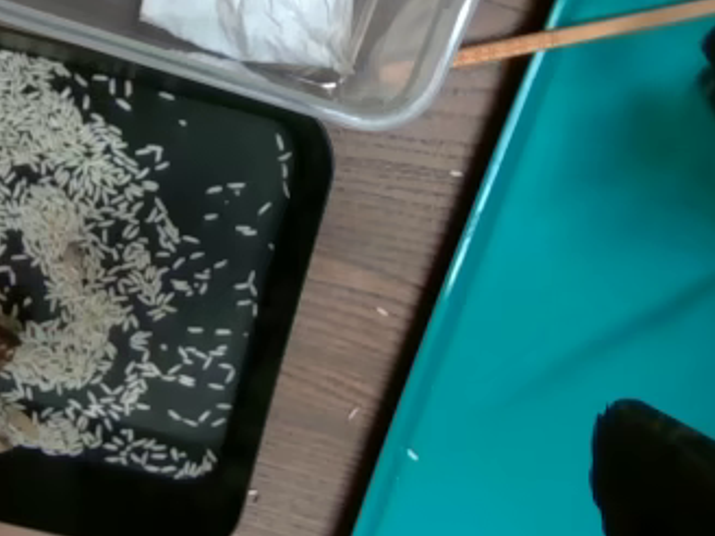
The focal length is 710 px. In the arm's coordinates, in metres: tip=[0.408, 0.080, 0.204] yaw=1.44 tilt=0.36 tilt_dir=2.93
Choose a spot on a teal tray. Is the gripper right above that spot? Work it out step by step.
Teal tray: pixel (633, 293)
Spot straight below the gripper: (242, 209)
Offset right in the image ≈ 0.172 m
Offset up in the image ≈ -0.036 m
Image right, in the arm's axes = (cos(yaw), sin(yaw)) = (cos(1.44), sin(1.44)) = (0.130, 0.991)
Image up, in the arm's axes = (-sin(yaw), cos(yaw)) = (-0.991, 0.130)
Move = offset right · image right + offset up · image up = 0.172 · (0.130, 0.991) + (-0.036) · (-0.991, 0.130) = (0.058, 0.166) m
Target = tip + move = (0.408, 0.080) + (0.058, 0.166) = (0.466, 0.246) m
Distance to move = √(0.058² + 0.166²) = 0.176 m
Lined up (within 0.02 m)? 0.176 ≥ 0.02, so no
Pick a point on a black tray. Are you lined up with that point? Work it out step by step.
Black tray: pixel (75, 497)
Spot straight below the gripper: (242, 209)
Offset right in the image ≈ -0.073 m
Offset up in the image ≈ -0.132 m
Image right, in the arm's axes = (cos(yaw), sin(yaw)) = (cos(1.44), sin(1.44)) = (0.130, 0.991)
Image up, in the arm's axes = (-sin(yaw), cos(yaw)) = (-0.991, 0.130)
Move = offset right · image right + offset up · image up = -0.073 · (0.130, 0.991) + (-0.132) · (-0.991, 0.130) = (0.121, -0.090) m
Target = tip + move = (0.408, 0.080) + (0.121, -0.090) = (0.529, -0.010) m
Distance to move = √(0.121² + (-0.090)²) = 0.151 m
Lined up (within 0.02 m)? 0.151 ≥ 0.02, so no
